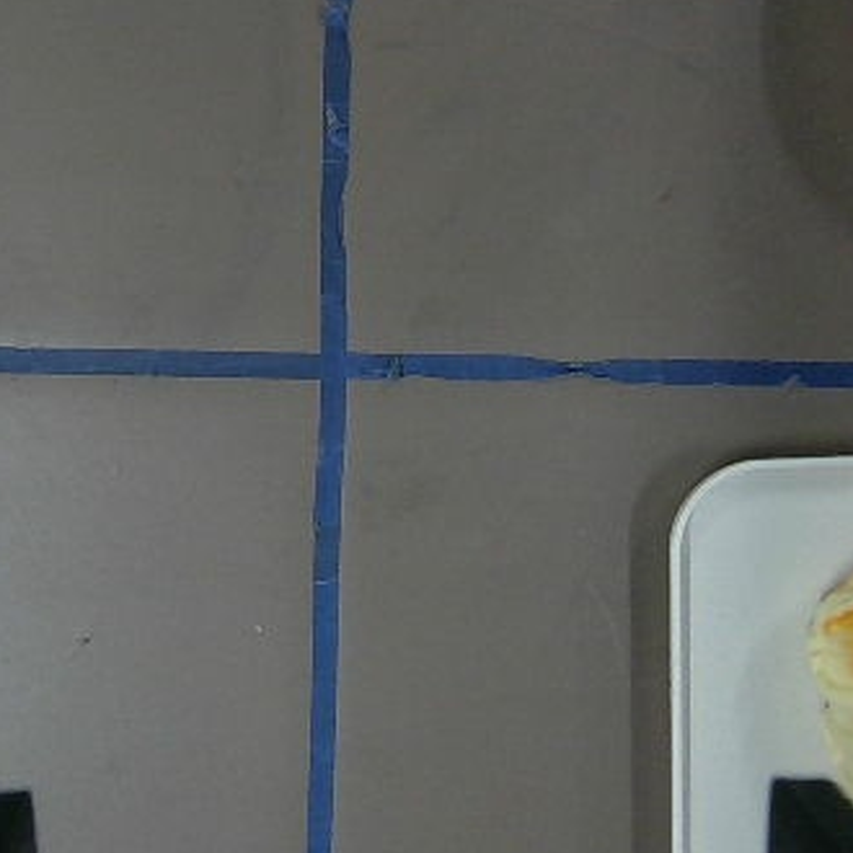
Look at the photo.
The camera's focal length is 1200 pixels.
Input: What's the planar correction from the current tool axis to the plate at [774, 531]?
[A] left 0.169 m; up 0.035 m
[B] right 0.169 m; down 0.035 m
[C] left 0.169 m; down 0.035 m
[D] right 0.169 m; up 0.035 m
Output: B
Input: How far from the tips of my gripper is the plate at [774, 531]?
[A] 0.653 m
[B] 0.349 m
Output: B
